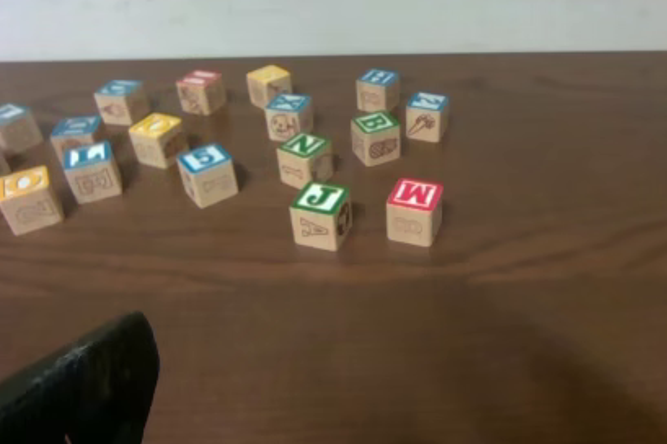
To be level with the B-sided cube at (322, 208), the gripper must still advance 0.213 m.
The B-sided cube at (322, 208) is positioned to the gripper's left.
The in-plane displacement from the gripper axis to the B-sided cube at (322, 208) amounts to 0.057 m to the left and 0.090 m down.
